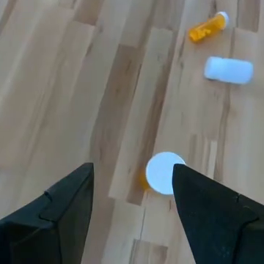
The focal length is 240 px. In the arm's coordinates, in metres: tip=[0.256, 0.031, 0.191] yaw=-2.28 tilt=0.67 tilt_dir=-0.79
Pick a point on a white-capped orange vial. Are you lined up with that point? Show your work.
White-capped orange vial: pixel (162, 174)
Where the gripper would land if it went straight down: (113, 198)
Error right in the picture ~ 0.048 m
Error up in the picture ~ 0.022 m
Picture right, in the arm's axes = (cos(yaw), sin(yaw)) = (cos(-2.28), sin(-2.28)) = (-0.651, -0.759)
Picture up, in the arm's axes = (-sin(yaw), cos(yaw)) = (0.759, -0.651)
Move = error right * picture right + error up * picture up = 0.048 * (-0.651, -0.759) + 0.022 * (0.759, -0.651) = (-0.015, -0.051) m
Target = tip + move = (0.256, 0.031) + (-0.015, -0.051) = (0.241, -0.020) m
Length of the move = sqrt((-0.015)**2 + (-0.051)**2) = 0.053 m
Lined up (within 0.02 m)? 0.053 >= 0.02, so no
